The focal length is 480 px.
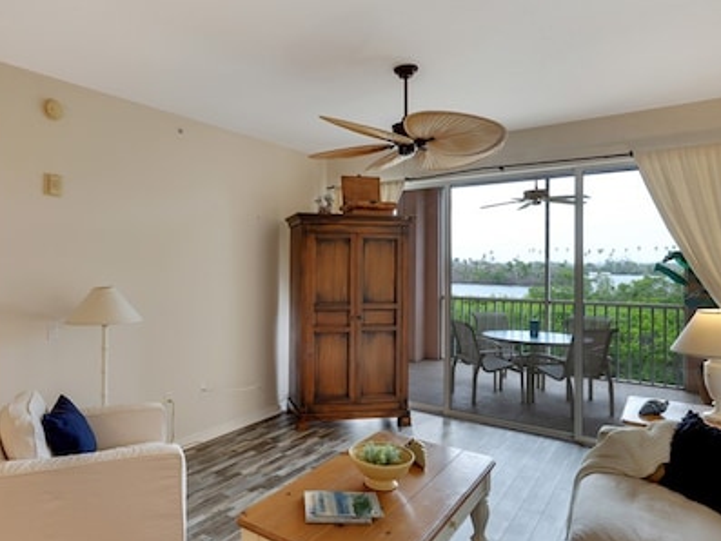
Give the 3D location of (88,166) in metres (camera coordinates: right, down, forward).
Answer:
(-1.82, -0.70, 2.93)

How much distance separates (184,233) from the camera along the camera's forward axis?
365 centimetres

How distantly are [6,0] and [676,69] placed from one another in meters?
3.67

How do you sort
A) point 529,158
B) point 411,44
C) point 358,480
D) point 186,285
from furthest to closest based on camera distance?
point 529,158 > point 186,285 > point 411,44 > point 358,480

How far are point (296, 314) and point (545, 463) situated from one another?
2.20 m

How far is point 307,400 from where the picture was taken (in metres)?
4.19

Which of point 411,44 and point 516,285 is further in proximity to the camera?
point 516,285

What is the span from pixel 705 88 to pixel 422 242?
3082 millimetres

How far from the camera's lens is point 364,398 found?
14.2ft

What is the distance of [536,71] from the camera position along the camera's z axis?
10.3 feet

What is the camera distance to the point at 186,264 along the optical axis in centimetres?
367

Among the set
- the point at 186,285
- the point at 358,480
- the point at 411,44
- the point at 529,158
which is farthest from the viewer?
the point at 529,158

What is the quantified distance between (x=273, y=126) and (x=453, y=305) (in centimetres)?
245

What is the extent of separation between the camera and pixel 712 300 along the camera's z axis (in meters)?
3.97

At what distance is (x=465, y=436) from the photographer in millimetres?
4274

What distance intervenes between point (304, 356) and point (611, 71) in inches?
116

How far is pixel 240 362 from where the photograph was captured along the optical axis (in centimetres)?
421

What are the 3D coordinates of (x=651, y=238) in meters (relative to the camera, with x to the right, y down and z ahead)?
(2.15, -0.24, 4.13)

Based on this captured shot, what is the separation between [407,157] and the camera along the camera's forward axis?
279cm

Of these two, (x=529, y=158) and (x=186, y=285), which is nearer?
(x=186, y=285)

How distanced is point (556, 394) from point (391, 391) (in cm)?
153

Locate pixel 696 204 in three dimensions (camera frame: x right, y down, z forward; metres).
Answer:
(2.26, -0.46, 3.81)

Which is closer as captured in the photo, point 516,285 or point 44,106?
point 44,106
